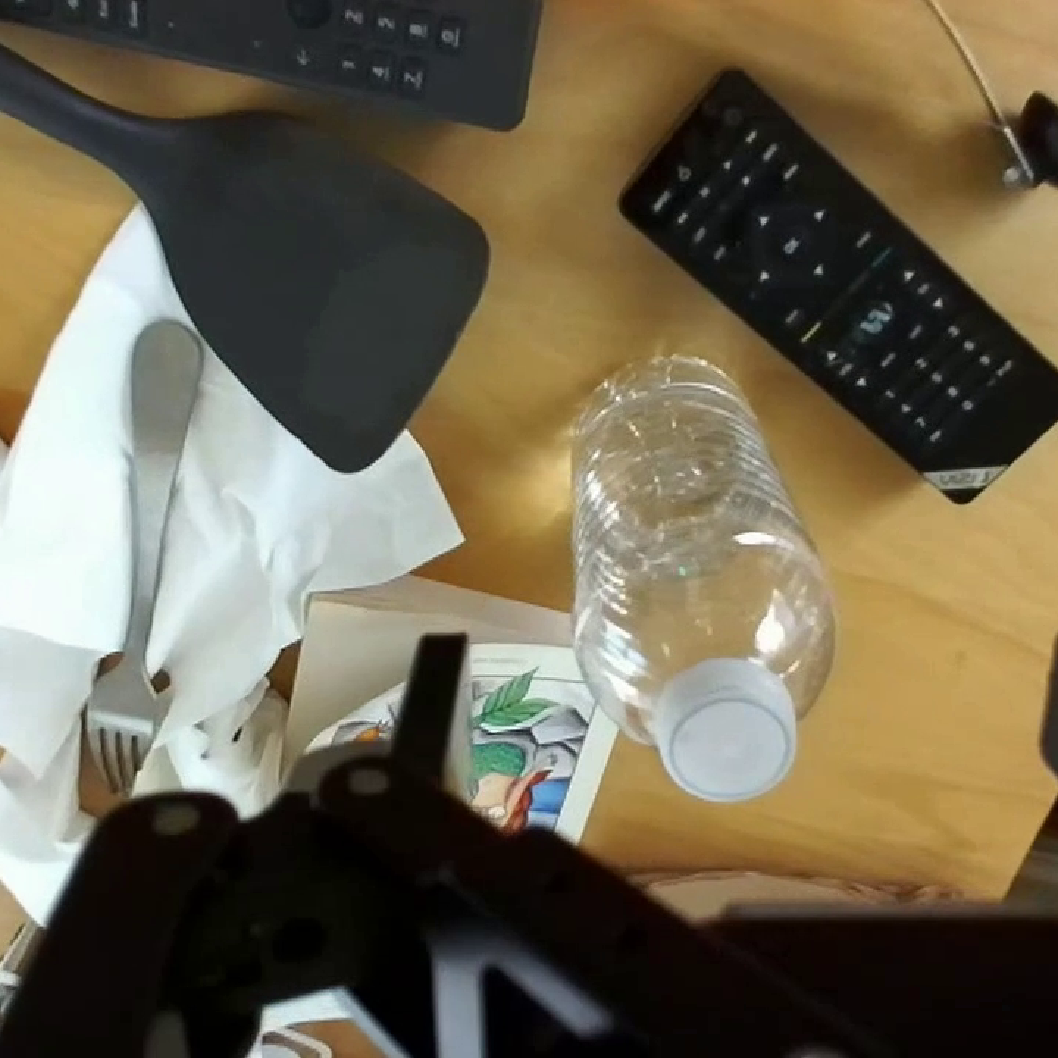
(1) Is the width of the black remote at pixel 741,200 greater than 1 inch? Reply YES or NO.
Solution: YES
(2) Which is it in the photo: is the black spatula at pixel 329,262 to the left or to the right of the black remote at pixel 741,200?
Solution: left
